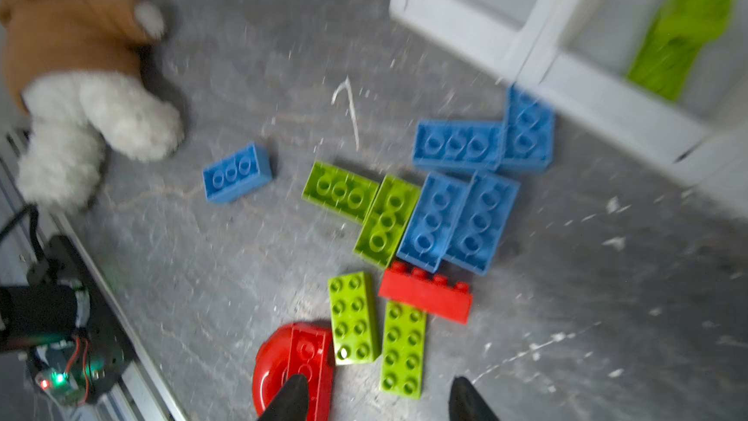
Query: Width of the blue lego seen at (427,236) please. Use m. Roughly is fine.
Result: 0.03m
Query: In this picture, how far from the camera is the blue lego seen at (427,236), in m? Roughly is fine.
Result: 0.22m
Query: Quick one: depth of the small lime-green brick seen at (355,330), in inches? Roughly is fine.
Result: 9in
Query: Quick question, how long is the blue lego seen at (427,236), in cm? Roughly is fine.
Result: 7cm
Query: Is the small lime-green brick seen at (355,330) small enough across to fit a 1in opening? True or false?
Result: false
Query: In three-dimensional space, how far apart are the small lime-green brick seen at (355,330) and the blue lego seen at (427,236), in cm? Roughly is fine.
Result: 9cm
